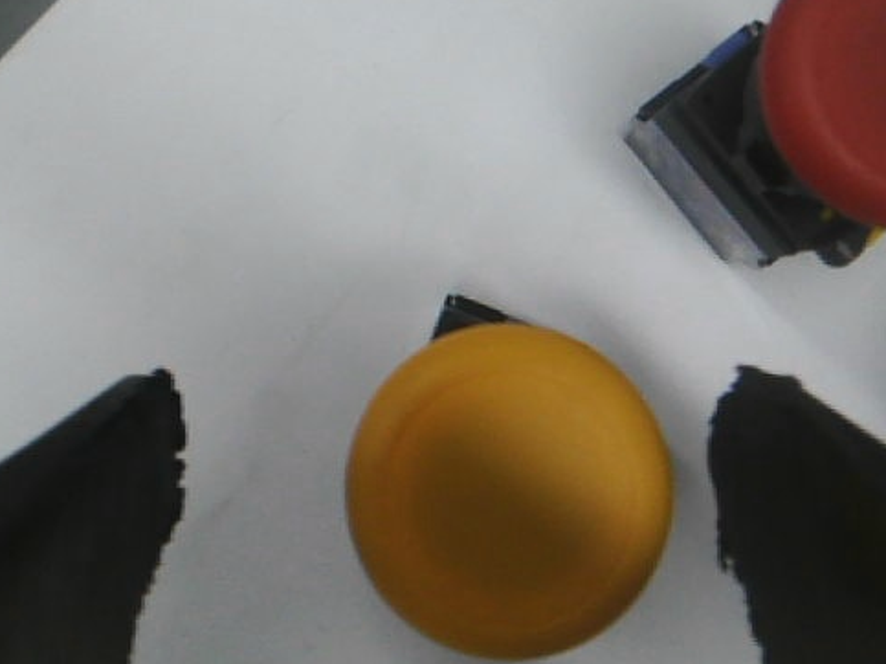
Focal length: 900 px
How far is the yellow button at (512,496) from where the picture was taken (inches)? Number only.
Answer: 4
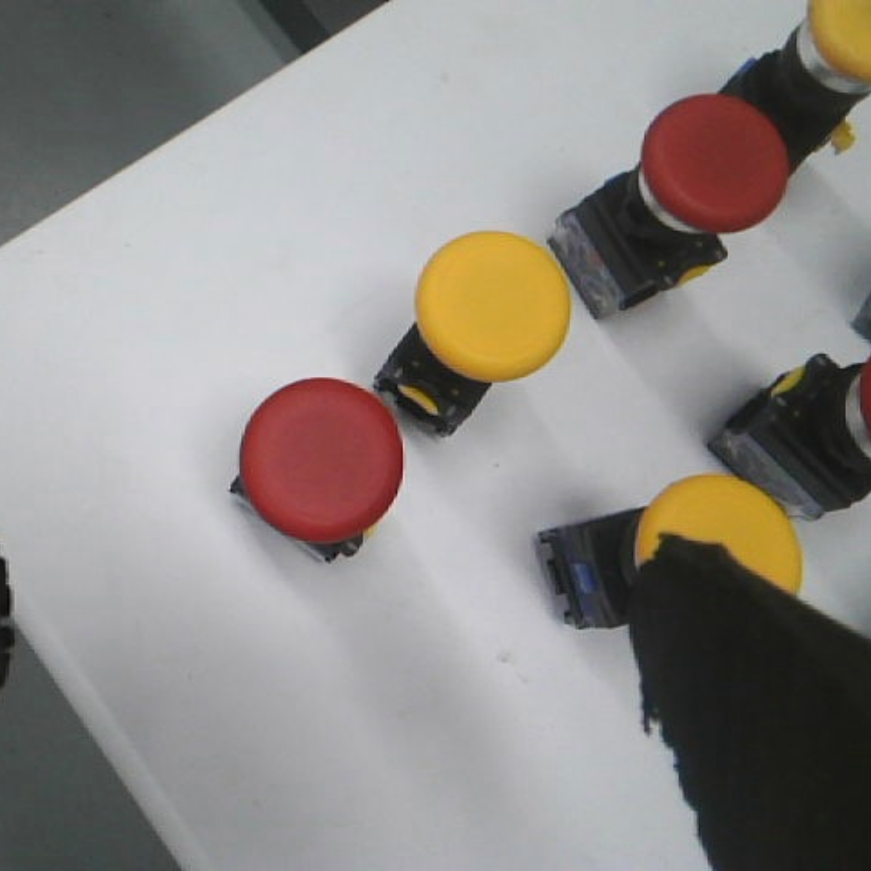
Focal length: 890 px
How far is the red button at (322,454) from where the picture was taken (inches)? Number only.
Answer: 8
